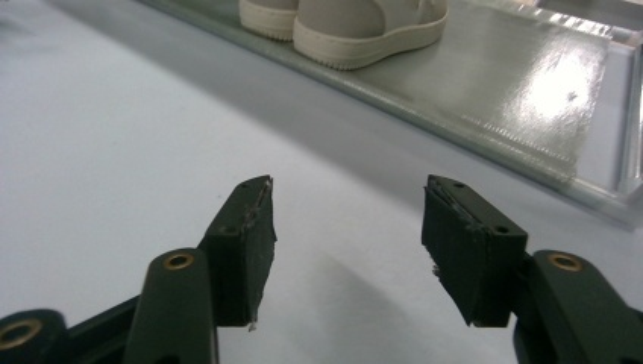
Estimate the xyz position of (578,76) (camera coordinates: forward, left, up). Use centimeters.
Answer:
(25.6, -20.2, 8.2)

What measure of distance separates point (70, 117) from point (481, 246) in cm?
21.7

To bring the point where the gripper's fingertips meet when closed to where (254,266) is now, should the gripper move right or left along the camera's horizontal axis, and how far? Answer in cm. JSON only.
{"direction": "left", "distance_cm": 2.4}

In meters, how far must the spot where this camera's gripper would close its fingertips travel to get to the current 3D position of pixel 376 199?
0.052

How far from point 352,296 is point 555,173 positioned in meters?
0.130

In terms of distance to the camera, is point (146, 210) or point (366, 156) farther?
point (366, 156)

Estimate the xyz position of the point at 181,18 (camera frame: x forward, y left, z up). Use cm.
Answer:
(27.9, 11.9, 13.8)

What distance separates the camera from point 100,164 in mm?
163

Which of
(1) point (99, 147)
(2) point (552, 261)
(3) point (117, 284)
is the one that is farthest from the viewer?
(1) point (99, 147)

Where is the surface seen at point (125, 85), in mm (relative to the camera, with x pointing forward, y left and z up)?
(209, 125, 61)

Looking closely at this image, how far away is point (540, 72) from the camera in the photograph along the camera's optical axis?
257mm

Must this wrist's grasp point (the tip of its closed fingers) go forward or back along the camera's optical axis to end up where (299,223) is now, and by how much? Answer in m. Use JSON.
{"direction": "forward", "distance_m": 0.036}

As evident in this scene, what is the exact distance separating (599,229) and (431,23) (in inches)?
7.45

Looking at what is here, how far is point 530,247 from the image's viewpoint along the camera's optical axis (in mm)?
146

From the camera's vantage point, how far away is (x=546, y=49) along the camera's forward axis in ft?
0.936

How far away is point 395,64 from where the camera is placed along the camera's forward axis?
0.813ft

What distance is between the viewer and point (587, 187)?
0.166 metres

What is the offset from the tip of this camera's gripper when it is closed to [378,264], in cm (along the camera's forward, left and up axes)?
(2.4, -1.5, -2.8)

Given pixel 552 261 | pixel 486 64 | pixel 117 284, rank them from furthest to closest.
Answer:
pixel 486 64
pixel 117 284
pixel 552 261

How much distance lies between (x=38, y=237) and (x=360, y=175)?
0.471ft

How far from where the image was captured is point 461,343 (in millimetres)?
118

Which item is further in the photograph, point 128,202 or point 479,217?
point 128,202

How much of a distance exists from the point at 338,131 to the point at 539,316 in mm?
146

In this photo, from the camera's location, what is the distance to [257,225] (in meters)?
0.079

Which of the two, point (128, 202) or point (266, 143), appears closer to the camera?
point (128, 202)

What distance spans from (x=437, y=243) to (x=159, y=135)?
157 millimetres

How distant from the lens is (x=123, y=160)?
16.7cm
